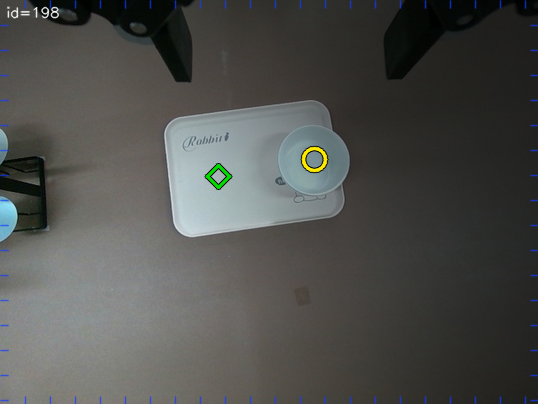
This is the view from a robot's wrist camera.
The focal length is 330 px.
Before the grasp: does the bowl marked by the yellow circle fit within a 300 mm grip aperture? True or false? true
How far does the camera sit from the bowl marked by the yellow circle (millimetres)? 582
